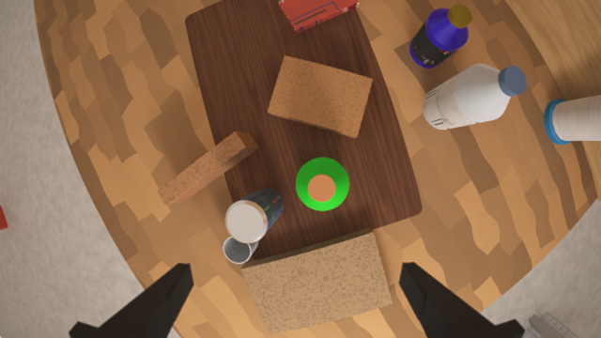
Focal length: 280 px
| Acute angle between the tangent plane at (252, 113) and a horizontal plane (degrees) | 0° |
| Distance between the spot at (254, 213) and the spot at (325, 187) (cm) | 8.7 centimetres |
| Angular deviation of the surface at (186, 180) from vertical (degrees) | 90° |
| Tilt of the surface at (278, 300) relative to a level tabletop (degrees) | 0° |
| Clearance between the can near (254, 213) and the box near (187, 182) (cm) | 5.6 centimetres |
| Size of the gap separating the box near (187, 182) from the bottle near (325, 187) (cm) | 8.0 centimetres |
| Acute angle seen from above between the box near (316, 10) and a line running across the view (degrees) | 26° |
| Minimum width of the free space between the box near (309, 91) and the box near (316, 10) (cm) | 5.3 centimetres |
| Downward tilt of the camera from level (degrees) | 84° |
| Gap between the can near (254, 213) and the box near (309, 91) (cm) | 11.3 centimetres |
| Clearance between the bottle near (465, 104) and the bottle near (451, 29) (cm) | 3.5 centimetres |
